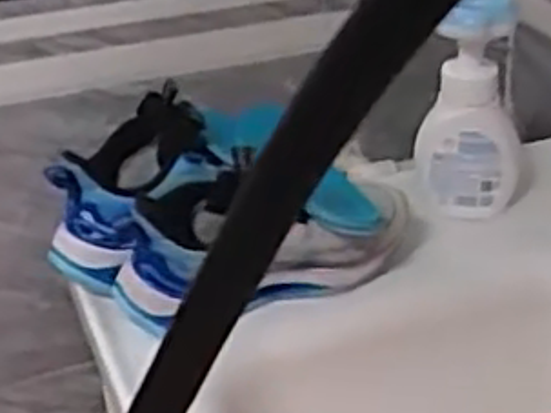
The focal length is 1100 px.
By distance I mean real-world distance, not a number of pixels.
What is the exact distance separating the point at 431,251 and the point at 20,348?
452mm

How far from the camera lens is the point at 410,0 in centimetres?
7.5

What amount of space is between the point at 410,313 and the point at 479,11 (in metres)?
0.26

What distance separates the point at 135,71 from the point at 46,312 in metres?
0.26

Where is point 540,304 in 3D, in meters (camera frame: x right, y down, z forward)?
(0.208, 0.077, 0.850)

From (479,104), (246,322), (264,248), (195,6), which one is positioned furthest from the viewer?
(195,6)

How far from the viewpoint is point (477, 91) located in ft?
2.92

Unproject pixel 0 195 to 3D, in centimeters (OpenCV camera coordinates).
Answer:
(-25.7, -1.0, 106.0)

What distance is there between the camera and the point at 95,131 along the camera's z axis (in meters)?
1.06

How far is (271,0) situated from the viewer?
105.9 cm

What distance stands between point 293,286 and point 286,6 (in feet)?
1.15

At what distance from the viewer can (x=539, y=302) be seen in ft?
2.80

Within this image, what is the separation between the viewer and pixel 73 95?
1.04m

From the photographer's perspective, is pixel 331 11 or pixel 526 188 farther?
pixel 331 11

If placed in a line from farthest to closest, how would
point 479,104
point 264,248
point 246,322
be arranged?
point 479,104 > point 246,322 > point 264,248

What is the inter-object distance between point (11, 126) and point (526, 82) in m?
0.54

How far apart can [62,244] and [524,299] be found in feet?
1.18

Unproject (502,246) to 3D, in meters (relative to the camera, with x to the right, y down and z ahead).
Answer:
(0.191, 0.034, 0.912)

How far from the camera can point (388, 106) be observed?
109.9 centimetres

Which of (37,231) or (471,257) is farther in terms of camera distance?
(37,231)

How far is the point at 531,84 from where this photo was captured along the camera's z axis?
1188 mm

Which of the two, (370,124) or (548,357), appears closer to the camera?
(548,357)

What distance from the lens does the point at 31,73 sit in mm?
1023
